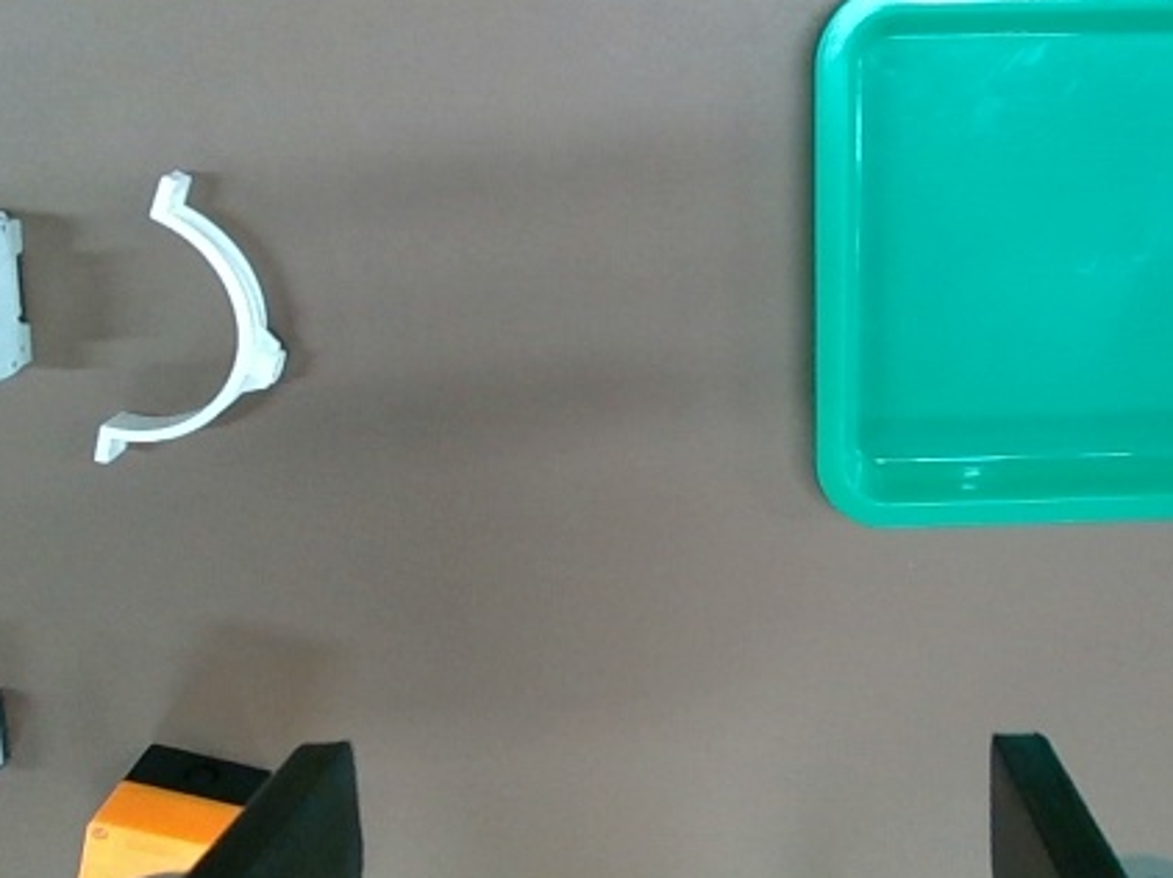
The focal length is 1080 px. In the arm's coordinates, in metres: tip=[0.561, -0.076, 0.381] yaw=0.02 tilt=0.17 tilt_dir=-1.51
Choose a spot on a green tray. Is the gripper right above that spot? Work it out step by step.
Green tray: at (1163, 234)
Where the gripper would land: (710, 271)
Error right in the image ≈ 0.224 m
Error up in the image ≈ 0.016 m
Image right, in the arm's axes = (cos(yaw), sin(yaw)) = (cos(0.02), sin(0.02)) = (1.000, 0.020)
Image up, in the arm's axes = (-sin(yaw), cos(yaw)) = (-0.020, 1.000)
Move = error right × image right + error up × image up = 0.224 × (1.000, 0.020) + 0.016 × (-0.020, 1.000) = (0.224, 0.020) m
Target = tip + move = (0.561, -0.076) + (0.224, 0.020) = (0.785, -0.056) m
Distance to move = √(0.224² + 0.020²) = 0.225 m
Lined up (within 0.02 m)? 0.225 ≥ 0.02, so no
